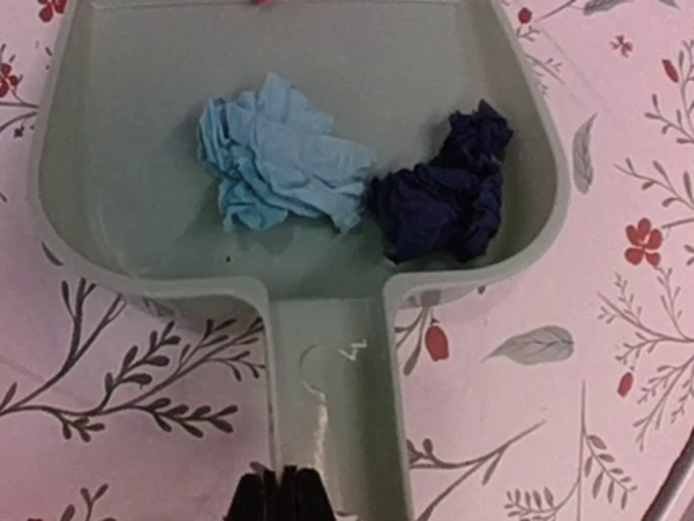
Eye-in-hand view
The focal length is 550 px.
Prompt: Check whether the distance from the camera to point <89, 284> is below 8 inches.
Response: yes

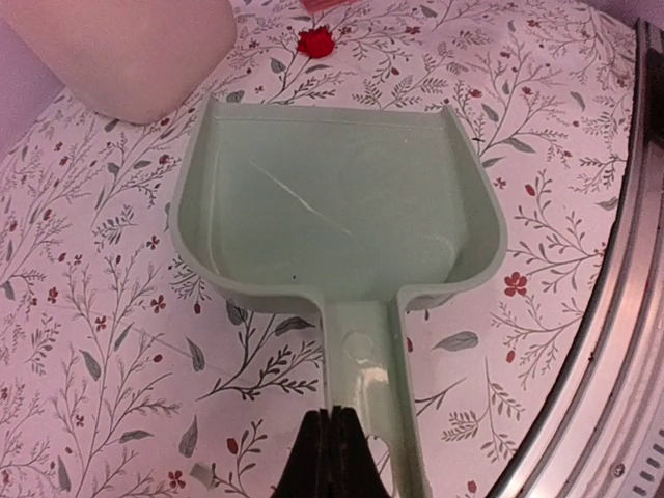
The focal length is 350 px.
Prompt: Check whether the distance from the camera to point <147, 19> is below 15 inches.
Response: yes

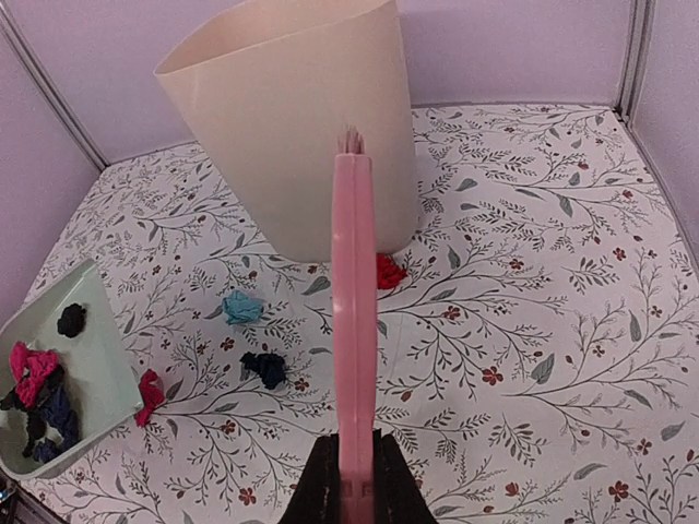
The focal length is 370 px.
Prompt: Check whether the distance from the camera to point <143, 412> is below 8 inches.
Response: no

